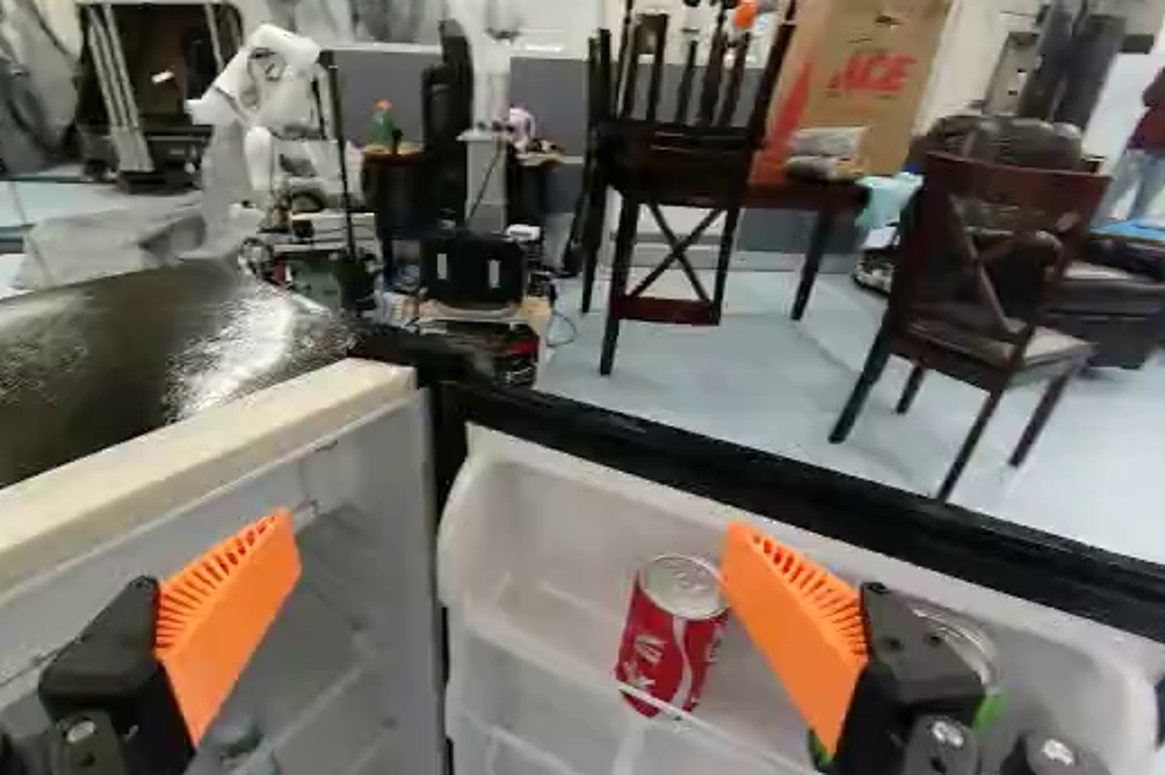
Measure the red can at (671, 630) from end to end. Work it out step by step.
Actual size ≈ 9.0 cm
Edge pixels: (651, 695), (694, 558)
Size in the image = √((694 − 651)² + (695 − 558)²) = 144 px
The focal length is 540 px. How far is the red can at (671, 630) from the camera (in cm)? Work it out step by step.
Depth = focal length × actual size / size in the image = 540 × 9.0 / 144 = 33.8 cm
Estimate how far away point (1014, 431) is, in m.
1.954
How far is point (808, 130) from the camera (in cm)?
194.6
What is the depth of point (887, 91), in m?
2.011
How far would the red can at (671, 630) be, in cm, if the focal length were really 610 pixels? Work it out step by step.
Depth = focal length × actual size / size in the image = 610 × 9.0 / 144 = 38.1 cm
